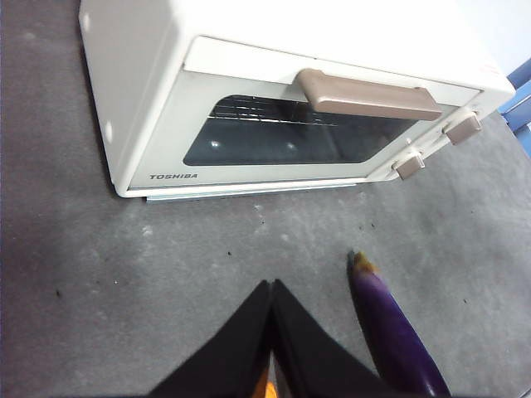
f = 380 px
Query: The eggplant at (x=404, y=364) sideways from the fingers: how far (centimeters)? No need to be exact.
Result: Around 13 centimeters right.
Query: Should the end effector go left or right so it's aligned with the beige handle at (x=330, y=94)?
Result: Looks like right.
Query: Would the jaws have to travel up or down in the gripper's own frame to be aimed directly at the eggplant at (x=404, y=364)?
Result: It's down.
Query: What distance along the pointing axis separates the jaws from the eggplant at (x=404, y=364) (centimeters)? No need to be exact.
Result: 19 centimeters.
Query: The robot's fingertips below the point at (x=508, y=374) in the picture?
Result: No.
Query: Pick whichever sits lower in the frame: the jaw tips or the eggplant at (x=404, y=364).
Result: The eggplant at (x=404, y=364) is lower in the frame.
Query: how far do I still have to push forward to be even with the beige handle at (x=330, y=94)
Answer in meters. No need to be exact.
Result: Around 0.14 meters to go.
